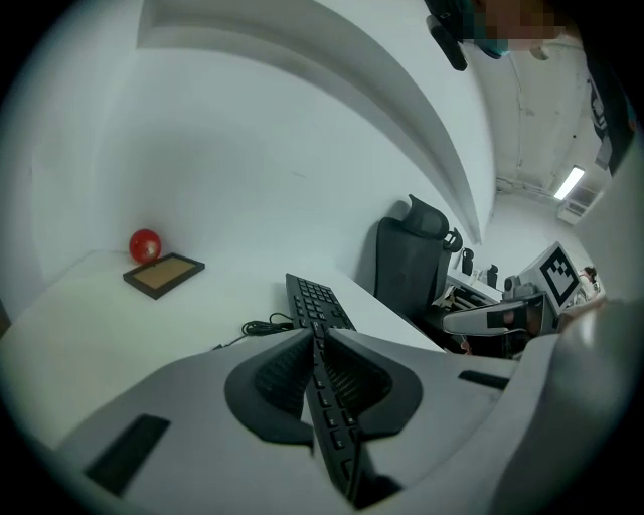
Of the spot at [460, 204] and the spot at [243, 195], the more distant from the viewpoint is the spot at [460, 204].
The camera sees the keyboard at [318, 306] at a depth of 11 inches.
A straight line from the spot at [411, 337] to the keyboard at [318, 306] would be 9 inches long.
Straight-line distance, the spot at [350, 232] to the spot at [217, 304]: 20 inches.
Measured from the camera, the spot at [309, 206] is 18 inches away.
